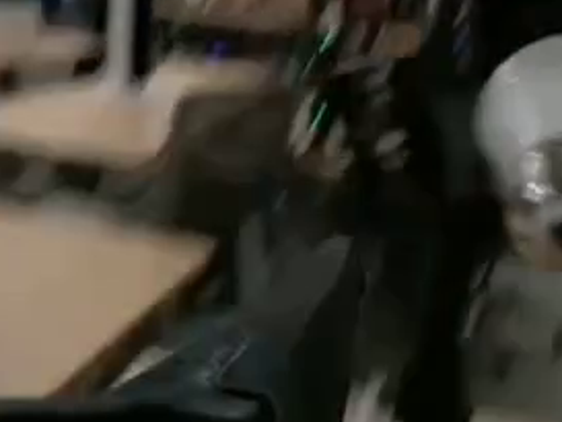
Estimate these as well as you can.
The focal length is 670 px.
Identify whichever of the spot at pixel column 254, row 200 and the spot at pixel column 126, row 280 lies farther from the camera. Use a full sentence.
Comparing the spot at pixel column 254, row 200 with the spot at pixel column 126, row 280, the object at greater depth is the spot at pixel column 254, row 200.
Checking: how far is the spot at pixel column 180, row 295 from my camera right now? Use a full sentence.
From the viewpoint of this photo, the spot at pixel column 180, row 295 is 4.3 feet away.
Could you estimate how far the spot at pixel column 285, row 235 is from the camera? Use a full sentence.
The spot at pixel column 285, row 235 is at a depth of 6.4 feet.
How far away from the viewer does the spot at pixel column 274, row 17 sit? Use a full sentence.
The spot at pixel column 274, row 17 sits 14.3 feet from the camera.
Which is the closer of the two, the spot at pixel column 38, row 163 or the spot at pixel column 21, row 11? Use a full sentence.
From the camera's viewpoint, the closer of the spot at pixel column 38, row 163 and the spot at pixel column 21, row 11 is the spot at pixel column 38, row 163.
